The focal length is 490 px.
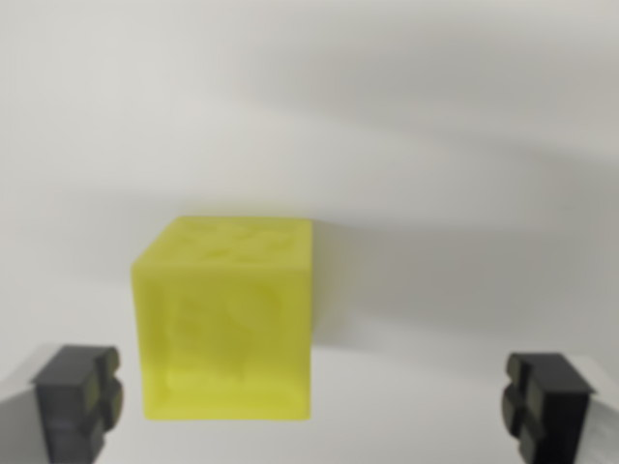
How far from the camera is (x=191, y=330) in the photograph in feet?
0.486

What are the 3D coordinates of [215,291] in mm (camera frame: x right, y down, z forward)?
(-30, 17, 144)

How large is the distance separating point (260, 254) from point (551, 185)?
0.368 feet

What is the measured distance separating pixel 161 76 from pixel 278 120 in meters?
0.044

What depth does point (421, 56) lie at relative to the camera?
0.172m

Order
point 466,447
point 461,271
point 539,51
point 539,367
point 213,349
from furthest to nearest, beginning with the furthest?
point 466,447
point 461,271
point 539,51
point 213,349
point 539,367

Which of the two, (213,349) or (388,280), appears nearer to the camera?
(213,349)

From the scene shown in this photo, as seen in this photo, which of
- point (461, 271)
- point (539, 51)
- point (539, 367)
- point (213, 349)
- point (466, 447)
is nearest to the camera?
point (539, 367)

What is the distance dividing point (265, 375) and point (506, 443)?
0.408ft

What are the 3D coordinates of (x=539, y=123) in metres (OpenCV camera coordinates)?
(0.080, -0.040, 0.177)

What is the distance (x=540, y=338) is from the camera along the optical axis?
7.89 inches

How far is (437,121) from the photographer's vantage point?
0.178 meters

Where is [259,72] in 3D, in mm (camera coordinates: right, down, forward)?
(-20, -57, 174)

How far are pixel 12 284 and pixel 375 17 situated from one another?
17.6cm

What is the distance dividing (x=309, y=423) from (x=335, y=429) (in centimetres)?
1.1

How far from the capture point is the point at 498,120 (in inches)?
6.98

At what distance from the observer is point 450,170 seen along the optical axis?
183 mm

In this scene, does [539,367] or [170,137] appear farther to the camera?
[170,137]

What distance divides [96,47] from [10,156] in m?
0.054

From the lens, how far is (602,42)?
0.169 m

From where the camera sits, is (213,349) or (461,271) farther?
(461,271)

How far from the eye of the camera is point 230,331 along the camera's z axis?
14.8cm

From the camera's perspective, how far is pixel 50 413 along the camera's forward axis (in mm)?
88
